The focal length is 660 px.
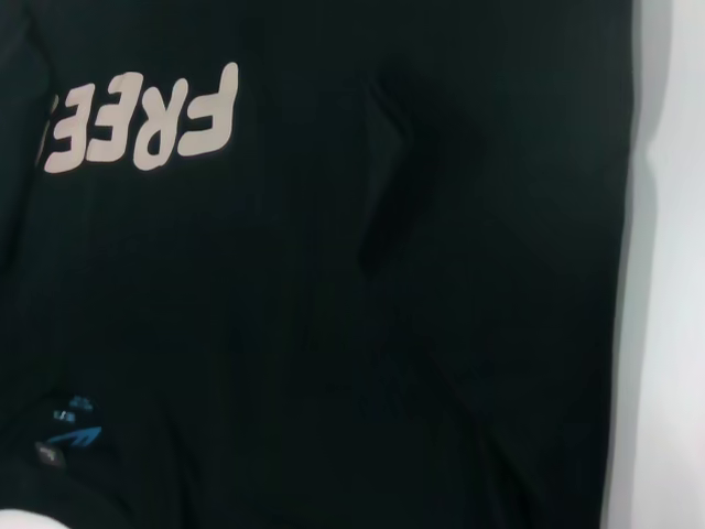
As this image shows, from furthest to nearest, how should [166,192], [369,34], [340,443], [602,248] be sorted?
1. [166,192]
2. [369,34]
3. [340,443]
4. [602,248]

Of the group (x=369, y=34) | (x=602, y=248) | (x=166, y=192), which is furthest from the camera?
(x=166, y=192)

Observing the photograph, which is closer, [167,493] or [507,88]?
[507,88]

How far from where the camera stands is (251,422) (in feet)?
0.935

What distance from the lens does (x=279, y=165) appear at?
1.010ft

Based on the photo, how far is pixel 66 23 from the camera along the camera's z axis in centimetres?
43.9

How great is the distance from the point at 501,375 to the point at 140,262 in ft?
0.662

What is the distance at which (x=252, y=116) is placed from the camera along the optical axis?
325 millimetres

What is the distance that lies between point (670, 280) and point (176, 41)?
28.5 cm

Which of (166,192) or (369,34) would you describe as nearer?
(369,34)

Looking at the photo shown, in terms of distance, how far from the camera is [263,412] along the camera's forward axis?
0.928ft

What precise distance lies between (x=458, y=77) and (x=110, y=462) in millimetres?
239

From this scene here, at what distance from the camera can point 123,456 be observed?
1.050 ft

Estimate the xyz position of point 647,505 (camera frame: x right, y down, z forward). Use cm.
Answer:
(8.6, 7.2, 20.2)

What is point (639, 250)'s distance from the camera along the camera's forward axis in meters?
0.219

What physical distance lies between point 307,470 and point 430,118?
5.85 inches

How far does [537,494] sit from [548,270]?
2.91 inches

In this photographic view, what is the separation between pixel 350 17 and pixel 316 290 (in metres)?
0.127

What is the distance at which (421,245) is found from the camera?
0.853 ft

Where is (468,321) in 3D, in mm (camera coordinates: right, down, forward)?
(40, 20, 243)

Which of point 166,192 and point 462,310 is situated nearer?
point 462,310

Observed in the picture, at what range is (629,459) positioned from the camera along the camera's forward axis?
0.682ft

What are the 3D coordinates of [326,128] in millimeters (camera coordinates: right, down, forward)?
(-14, -62, 298)
